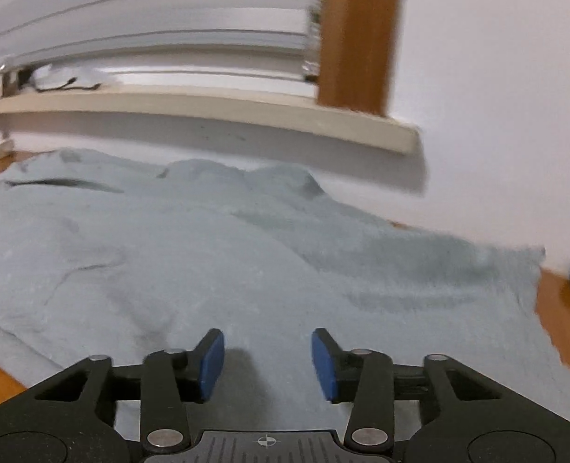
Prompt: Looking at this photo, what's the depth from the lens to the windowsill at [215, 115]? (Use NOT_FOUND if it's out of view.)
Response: Its depth is about 35.8 centimeters.

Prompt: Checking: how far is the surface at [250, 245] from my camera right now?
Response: About 24.8 centimeters.

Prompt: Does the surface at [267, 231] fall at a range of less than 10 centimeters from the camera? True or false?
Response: False.

